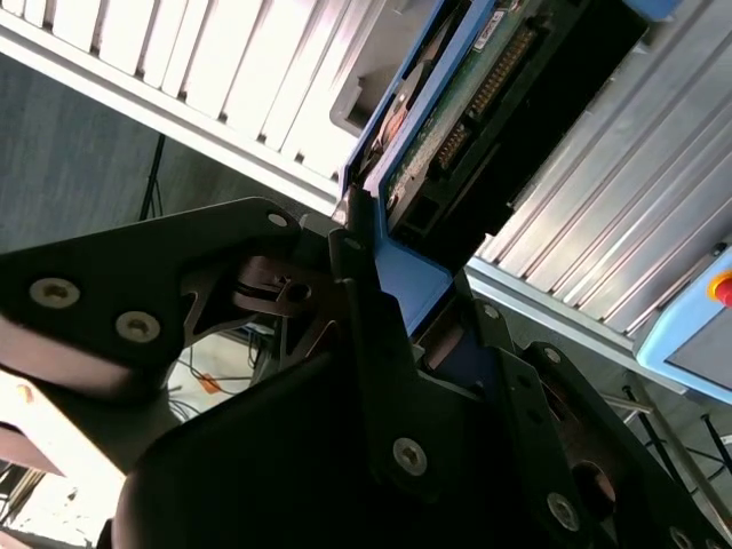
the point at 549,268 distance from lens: 501 mm
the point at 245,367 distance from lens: 1472 mm
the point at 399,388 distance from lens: 78 mm
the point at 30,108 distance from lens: 1218 mm
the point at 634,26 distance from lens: 98 mm
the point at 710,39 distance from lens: 384 mm
